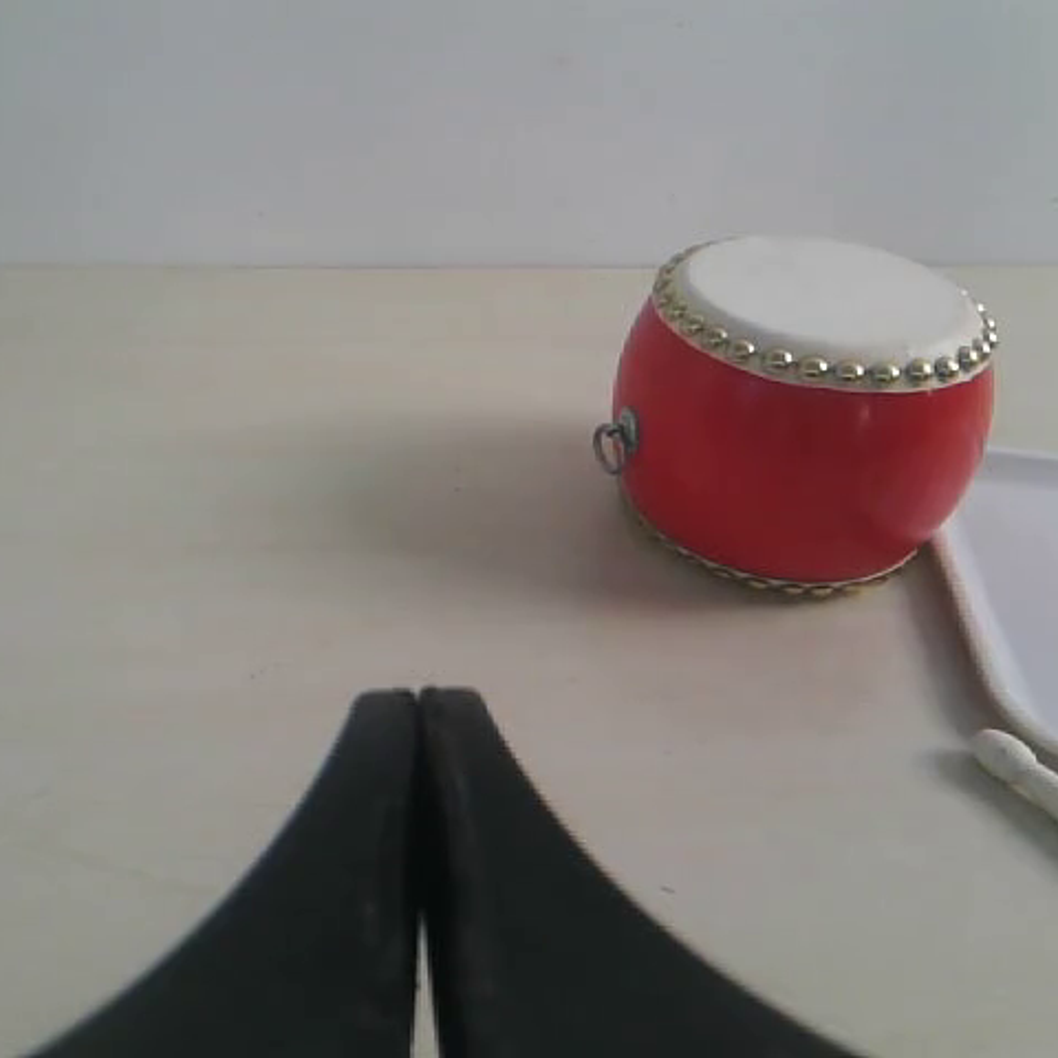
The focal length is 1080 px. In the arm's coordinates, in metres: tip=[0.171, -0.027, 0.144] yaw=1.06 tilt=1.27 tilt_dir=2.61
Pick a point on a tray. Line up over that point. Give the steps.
Tray: pixel (1054, 629)
Going straight down, the gripper lands: below the image
Gap right in the image ≈ 0.251 m
Gap up in the image ≈ 0.215 m
Image right, in the arm's axes = (cos(yaw), sin(yaw)) = (cos(1.06), sin(1.06)) = (0.489, 0.872)
Image up, in the arm's axes = (-sin(yaw), cos(yaw)) = (-0.872, 0.489)
Move = gap right · image right + gap up · image up = 0.251 · (0.489, 0.872) + 0.215 · (-0.872, 0.489) = (-0.065, 0.324) m
New position = tip + move = (0.171, -0.027) + (-0.065, 0.324) = (0.106, 0.297) m
Distance to move = √((-0.065)² + 0.324²) = 0.330 m
Already lined up (within 0.02 m)? 0.330 ≥ 0.02, so no
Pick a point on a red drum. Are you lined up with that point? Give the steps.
Red drum: pixel (807, 422)
Going straight down, the gripper lands: below the image
Gap right in the image ≈ 0.142 m
Gap up in the image ≈ 0.232 m
Image right, in the arm's axes = (cos(yaw), sin(yaw)) = (cos(1.06), sin(1.06)) = (0.489, 0.872)
Image up, in the arm's axes = (-sin(yaw), cos(yaw)) = (-0.872, 0.489)
Move = gap right · image right + gap up · image up = 0.142 · (0.489, 0.872) + 0.232 · (-0.872, 0.489) = (-0.133, 0.237) m
New position = tip + move = (0.171, -0.027) + (-0.133, 0.237) = (0.038, 0.210) m
Distance to move = √((-0.133)² + 0.237²) = 0.272 m
Lined up (within 0.02 m)? 0.272 ≥ 0.02, so no
